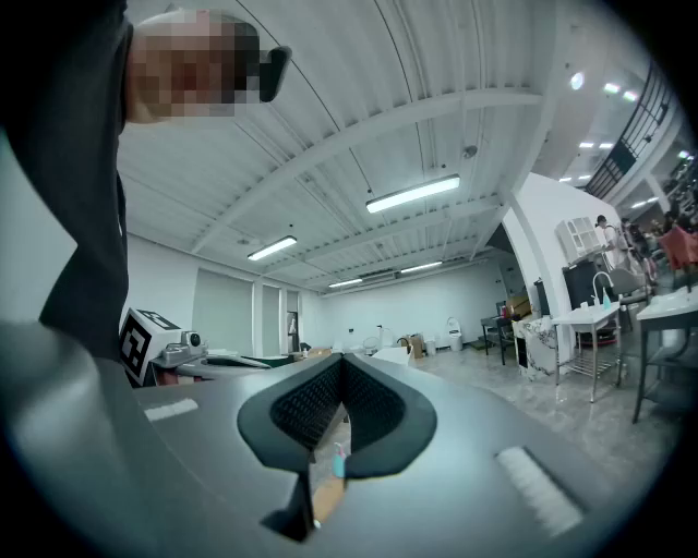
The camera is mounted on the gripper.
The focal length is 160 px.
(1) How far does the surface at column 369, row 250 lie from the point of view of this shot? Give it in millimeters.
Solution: It's 3947 millimeters away.
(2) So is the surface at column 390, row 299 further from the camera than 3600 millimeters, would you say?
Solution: Yes.
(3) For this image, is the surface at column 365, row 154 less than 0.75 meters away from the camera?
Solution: No.
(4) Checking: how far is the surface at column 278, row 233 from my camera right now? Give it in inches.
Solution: Around 111.1 inches.
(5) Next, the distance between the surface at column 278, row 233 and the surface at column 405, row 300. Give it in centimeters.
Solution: Just about 432.0 centimeters.
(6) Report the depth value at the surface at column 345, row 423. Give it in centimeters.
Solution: Roughly 157.3 centimeters from the viewpoint.
